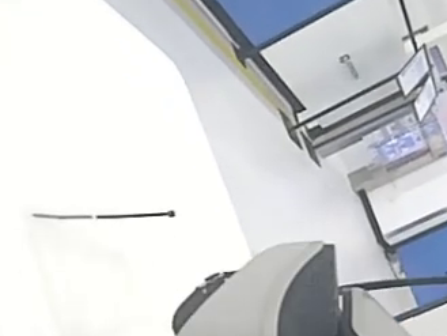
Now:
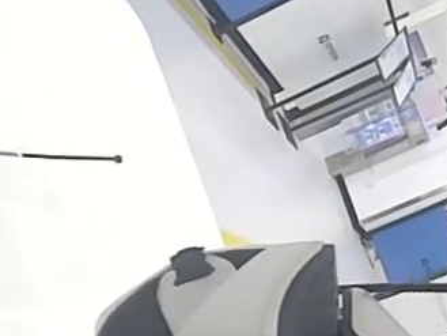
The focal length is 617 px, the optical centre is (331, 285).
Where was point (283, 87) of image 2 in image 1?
[305, 107]
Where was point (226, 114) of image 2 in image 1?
[252, 137]
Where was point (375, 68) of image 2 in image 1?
[396, 85]
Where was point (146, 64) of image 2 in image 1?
[188, 114]
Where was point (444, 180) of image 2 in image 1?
out of view
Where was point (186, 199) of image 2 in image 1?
[229, 240]
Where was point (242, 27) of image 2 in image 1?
[265, 51]
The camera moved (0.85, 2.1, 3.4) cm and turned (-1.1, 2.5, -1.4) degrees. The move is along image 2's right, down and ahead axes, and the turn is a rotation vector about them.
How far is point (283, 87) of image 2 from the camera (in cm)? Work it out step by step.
Same point in image 1: (305, 107)
Lens distortion: small
With the camera's turn undone = (305, 107) rotated by (1.1, -2.5, 1.4) degrees = (282, 93)
Disparity in y = 93 - 87 = 6 px, too small to triangulate
Depth ~ 352.2 cm
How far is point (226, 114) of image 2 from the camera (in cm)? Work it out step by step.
Same point in image 1: (252, 137)
Lens distortion: small
With the camera's turn undone = (252, 137) rotated by (1.1, -2.5, 1.4) degrees = (228, 121)
Disparity in y = 121 - 114 = 7 px, too small to triangulate
Depth ~ 267.0 cm
